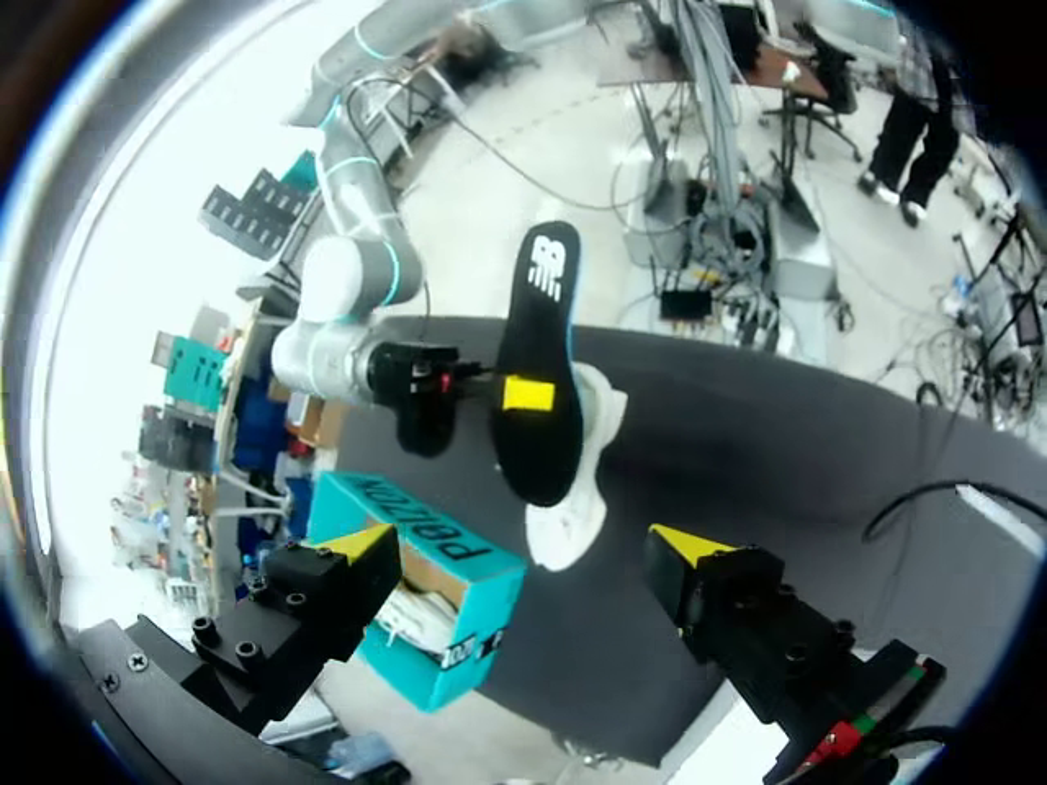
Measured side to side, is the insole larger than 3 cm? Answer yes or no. yes
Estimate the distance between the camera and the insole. Its depth is about 29.3 cm.
